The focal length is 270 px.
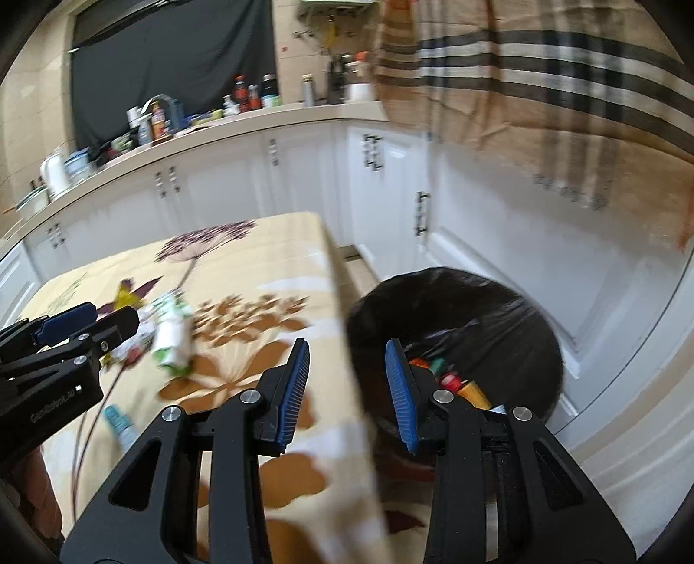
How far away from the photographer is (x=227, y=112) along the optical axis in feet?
4.039

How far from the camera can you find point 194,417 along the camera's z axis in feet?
0.227

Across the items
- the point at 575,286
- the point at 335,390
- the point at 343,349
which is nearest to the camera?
the point at 335,390

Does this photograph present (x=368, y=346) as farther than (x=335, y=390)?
Yes

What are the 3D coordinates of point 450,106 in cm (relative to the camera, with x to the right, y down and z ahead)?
(16.7, -28.4, 35.0)

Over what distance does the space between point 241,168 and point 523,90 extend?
3.348ft

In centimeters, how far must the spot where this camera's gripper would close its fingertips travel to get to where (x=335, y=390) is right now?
5.0

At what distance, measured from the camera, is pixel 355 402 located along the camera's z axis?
157 millimetres

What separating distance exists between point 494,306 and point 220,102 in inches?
66.24

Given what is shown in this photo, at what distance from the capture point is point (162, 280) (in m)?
0.286

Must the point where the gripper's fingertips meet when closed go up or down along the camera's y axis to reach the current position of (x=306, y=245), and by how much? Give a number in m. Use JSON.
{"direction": "up", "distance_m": 0.077}

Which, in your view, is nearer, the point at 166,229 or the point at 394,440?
the point at 394,440

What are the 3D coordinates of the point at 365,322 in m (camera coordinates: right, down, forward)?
(0.021, 0.055, 0.336)

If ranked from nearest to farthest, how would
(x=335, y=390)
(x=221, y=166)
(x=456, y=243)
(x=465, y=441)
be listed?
(x=465, y=441) → (x=335, y=390) → (x=456, y=243) → (x=221, y=166)

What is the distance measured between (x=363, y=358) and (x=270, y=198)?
954mm

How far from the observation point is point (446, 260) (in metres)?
0.598

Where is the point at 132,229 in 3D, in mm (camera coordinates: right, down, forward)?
(-979, -226, 904)

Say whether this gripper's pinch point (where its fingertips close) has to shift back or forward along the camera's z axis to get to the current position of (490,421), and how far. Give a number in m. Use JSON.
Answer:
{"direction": "back", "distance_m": 0.061}

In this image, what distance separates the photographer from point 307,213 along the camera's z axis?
1.296 feet

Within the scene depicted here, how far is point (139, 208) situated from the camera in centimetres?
87.4

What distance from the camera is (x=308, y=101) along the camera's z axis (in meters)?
1.253

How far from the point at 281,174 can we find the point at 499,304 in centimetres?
98.0

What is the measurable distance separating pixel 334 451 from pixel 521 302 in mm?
316

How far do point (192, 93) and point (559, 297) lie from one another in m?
1.851

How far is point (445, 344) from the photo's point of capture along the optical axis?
1.245ft

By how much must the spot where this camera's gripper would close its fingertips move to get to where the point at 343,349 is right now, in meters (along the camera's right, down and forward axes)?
(-0.005, 0.015, 0.062)

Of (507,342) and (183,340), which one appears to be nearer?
(183,340)
